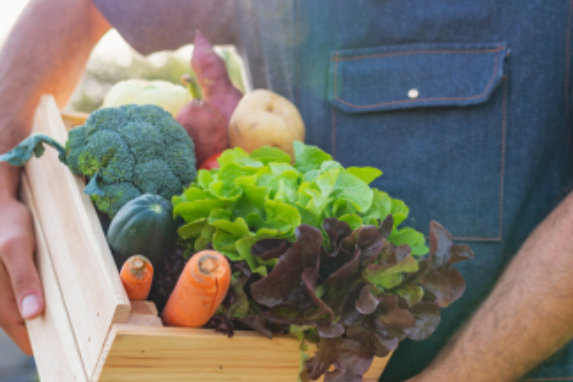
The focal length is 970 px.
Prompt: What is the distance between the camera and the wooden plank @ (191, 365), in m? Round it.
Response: 0.77 m from the camera.

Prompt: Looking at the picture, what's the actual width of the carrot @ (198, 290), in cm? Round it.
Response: Looks like 4 cm.

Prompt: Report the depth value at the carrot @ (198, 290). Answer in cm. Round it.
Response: 73 cm or so.

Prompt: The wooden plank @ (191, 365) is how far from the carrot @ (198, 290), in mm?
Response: Around 72 mm, point to point.

